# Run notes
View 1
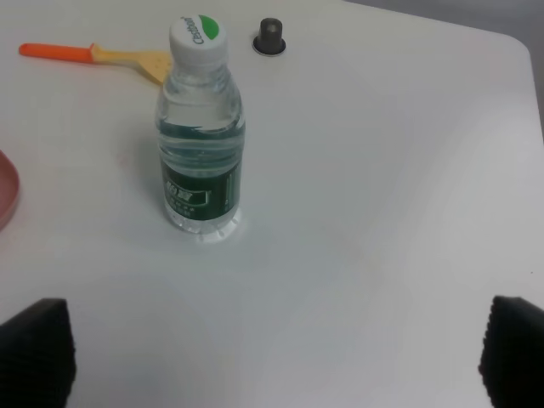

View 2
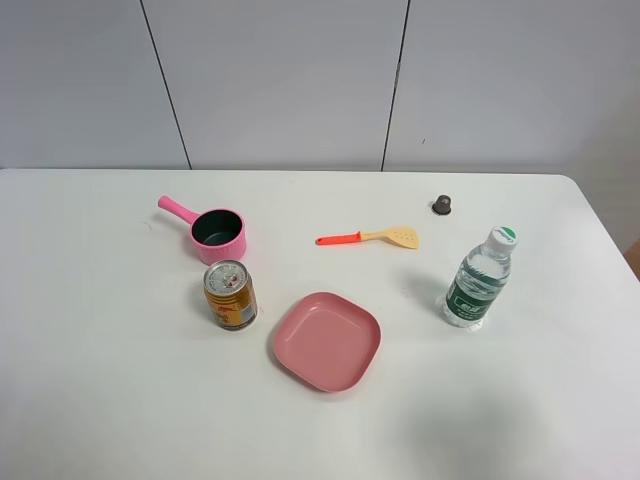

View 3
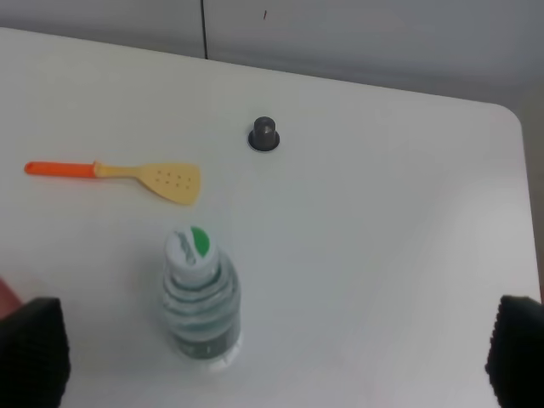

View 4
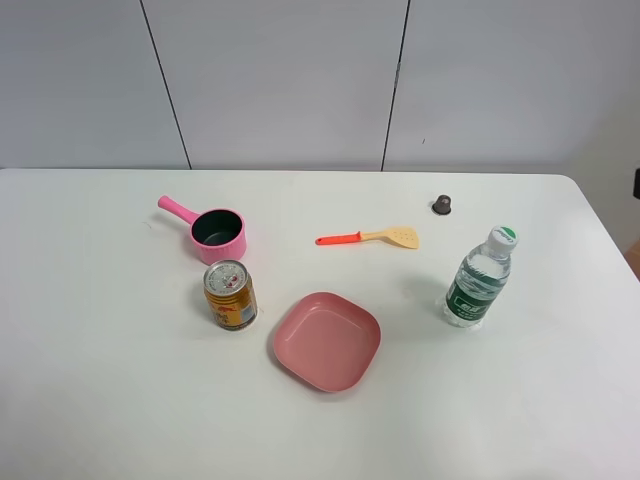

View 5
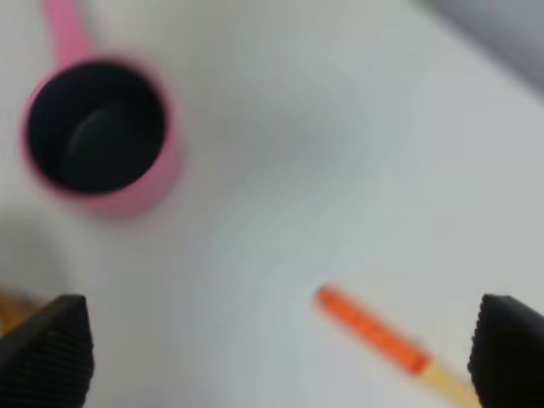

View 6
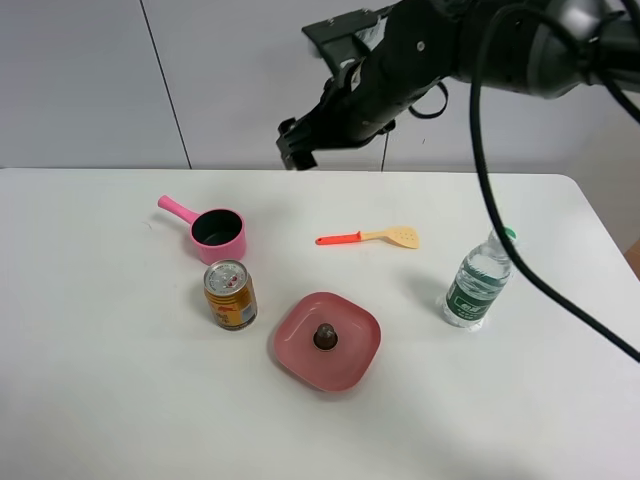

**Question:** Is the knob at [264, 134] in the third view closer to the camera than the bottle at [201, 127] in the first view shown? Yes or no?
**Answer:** No.

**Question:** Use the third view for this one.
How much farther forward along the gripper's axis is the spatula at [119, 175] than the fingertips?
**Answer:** 40.3 centimetres.

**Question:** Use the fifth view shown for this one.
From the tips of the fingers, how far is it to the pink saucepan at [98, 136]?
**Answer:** 26.4 centimetres.

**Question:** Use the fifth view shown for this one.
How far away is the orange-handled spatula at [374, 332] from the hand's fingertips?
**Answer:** 21.4 centimetres.

